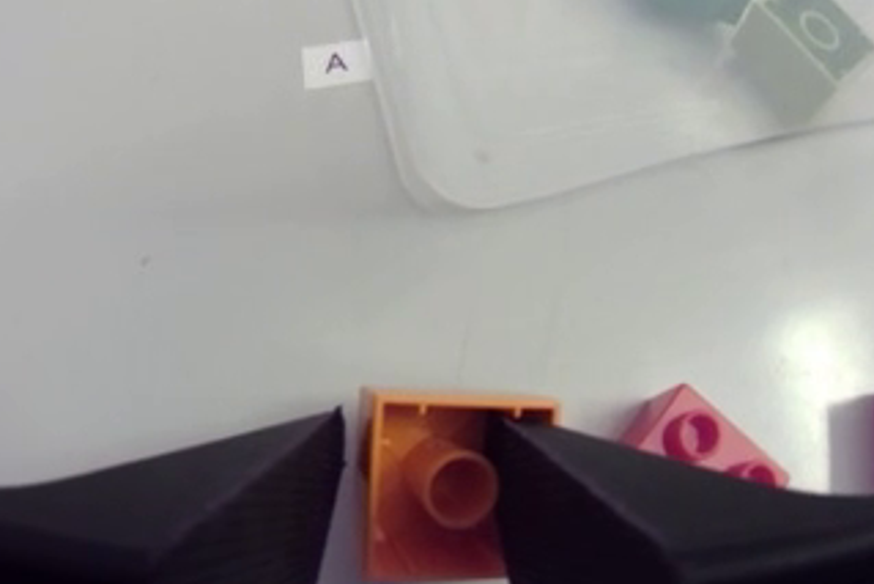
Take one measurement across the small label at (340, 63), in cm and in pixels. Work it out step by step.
True size: about 1.8 cm
Endpoints: (303, 68), (368, 60)
Size in pixels = sqrt((368 - 303)^2 + (68 - 60)^2) = 65 px
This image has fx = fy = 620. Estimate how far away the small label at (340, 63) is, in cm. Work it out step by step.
Distance = focal length * true size / size in pixels = 620 * 1.8 / 65 = 17.2 cm
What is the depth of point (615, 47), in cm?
16.0
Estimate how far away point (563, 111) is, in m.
0.152
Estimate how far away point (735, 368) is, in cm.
12.7
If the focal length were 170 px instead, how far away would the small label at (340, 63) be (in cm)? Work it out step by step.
Distance = focal length * true size / size in pixels = 170 * 1.8 / 65 = 4.7 cm
